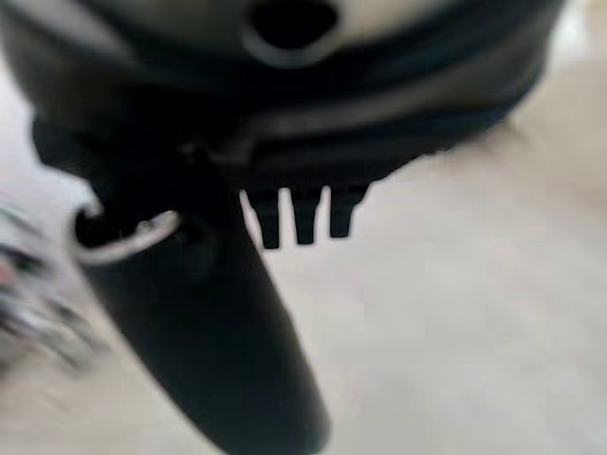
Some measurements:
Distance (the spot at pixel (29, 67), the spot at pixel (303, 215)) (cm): 8
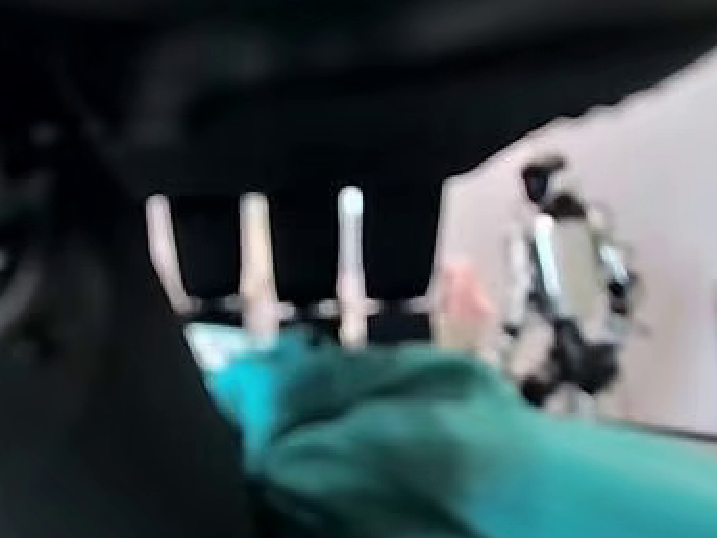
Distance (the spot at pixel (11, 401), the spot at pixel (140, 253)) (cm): 2
